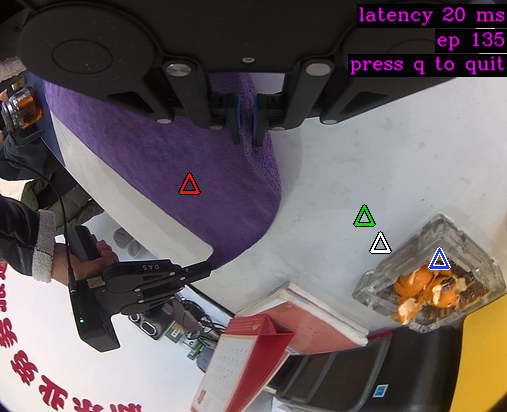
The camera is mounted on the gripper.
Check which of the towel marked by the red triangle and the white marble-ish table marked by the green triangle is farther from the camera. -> The towel.
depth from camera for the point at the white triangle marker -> About 21.4 cm.
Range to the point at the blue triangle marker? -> About 16.0 cm.
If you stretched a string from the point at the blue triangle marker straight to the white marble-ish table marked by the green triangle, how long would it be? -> About 9.1 cm.
